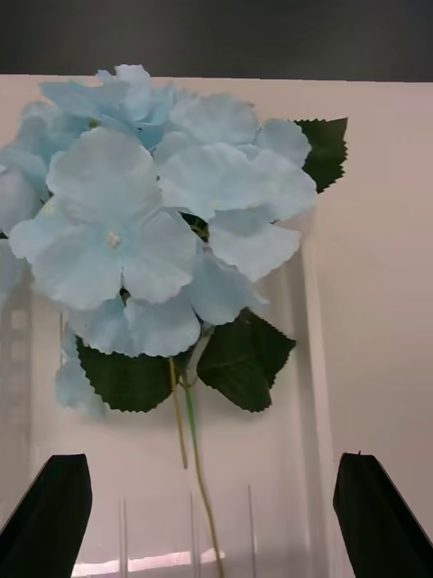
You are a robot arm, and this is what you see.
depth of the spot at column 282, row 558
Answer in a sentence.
The depth of the spot at column 282, row 558 is 12.0 inches.
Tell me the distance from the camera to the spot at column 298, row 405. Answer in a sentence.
Seen from the camera, the spot at column 298, row 405 lies at a depth of 12.8 inches.
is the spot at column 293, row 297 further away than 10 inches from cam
Yep.
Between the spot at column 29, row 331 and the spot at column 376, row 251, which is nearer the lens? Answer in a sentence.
The spot at column 376, row 251 and the spot at column 29, row 331 differ in depth, and the closer of them is the spot at column 29, row 331.
